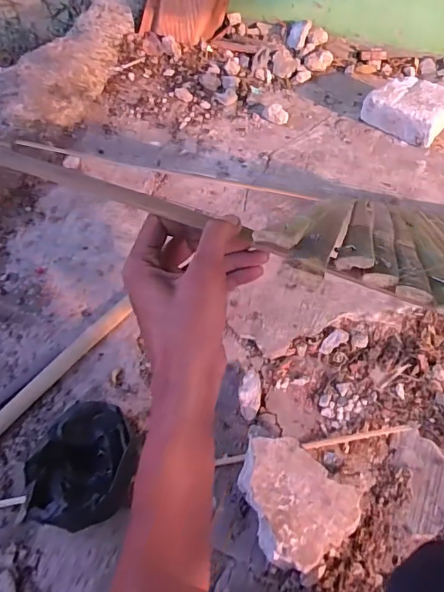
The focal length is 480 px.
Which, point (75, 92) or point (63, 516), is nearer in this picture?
point (63, 516)

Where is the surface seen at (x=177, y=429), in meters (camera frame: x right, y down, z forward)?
(-0.026, 0.085, 0.349)

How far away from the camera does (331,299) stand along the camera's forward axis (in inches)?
41.63

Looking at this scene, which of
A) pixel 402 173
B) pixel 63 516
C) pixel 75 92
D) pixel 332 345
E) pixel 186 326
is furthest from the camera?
pixel 75 92

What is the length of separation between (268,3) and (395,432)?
1.517 meters

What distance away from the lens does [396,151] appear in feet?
4.190

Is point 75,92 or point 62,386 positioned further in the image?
point 75,92

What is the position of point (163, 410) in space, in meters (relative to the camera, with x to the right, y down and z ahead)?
(-0.036, 0.072, 0.347)

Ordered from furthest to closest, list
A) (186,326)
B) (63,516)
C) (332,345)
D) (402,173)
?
(402,173), (332,345), (63,516), (186,326)

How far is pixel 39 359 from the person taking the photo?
1116mm

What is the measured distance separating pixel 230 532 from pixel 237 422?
0.569 feet

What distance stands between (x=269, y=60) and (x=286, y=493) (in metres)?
1.330

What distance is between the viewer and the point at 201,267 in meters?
0.343

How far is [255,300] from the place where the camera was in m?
1.080

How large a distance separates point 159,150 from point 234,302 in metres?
0.592

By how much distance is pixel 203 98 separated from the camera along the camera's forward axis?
1508 millimetres

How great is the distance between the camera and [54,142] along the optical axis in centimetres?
142.5

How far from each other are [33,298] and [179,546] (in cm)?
93.1

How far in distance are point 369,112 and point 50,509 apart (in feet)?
3.982

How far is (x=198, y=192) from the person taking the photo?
4.283 ft

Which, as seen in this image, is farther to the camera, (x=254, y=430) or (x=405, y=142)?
(x=405, y=142)

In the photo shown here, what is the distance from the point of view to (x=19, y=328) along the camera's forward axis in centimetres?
114.9

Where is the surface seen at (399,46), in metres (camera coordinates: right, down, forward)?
(0.627, -0.892, 1.502)
